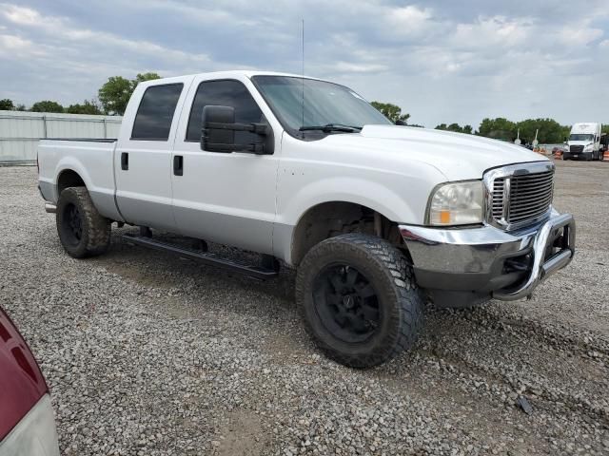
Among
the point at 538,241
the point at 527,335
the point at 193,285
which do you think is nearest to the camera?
the point at 538,241

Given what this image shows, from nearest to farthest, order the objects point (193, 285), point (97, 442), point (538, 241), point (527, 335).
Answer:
point (97, 442) → point (538, 241) → point (527, 335) → point (193, 285)

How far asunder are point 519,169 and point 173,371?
8.41 ft

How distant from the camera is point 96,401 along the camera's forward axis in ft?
9.17

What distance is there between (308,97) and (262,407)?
2.46 metres

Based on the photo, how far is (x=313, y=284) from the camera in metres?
3.39

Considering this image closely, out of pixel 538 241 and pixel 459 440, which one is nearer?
pixel 459 440

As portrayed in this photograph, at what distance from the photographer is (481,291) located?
2934 mm

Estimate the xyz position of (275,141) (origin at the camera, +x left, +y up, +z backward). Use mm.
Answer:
(214, 642, -3629)

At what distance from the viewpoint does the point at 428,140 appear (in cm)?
349

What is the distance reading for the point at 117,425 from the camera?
2.60 metres

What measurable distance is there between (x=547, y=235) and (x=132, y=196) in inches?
146

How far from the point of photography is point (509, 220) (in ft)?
10.1

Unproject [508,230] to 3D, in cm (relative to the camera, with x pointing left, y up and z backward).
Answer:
(-125, -1, -303)

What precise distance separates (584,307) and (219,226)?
339 centimetres

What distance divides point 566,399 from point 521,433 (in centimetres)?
53

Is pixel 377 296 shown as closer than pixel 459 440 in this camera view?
No

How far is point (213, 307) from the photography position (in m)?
4.35

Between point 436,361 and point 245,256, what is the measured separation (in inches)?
118

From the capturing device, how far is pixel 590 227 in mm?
8859

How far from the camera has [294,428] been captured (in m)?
2.62

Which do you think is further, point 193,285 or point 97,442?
point 193,285

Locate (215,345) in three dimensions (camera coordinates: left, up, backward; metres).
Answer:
(0.64, -0.85, -3.56)
